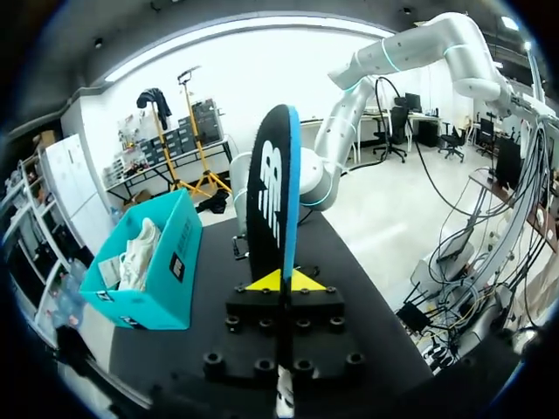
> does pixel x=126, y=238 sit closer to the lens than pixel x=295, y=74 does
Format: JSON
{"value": true}
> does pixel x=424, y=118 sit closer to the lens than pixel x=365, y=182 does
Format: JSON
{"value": false}
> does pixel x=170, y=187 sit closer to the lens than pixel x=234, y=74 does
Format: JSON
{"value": false}
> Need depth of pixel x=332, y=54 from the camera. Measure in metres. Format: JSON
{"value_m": 2.30}
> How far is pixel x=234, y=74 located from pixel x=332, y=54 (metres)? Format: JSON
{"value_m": 1.71}
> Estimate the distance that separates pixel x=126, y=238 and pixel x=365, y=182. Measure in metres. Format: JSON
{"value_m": 2.46}
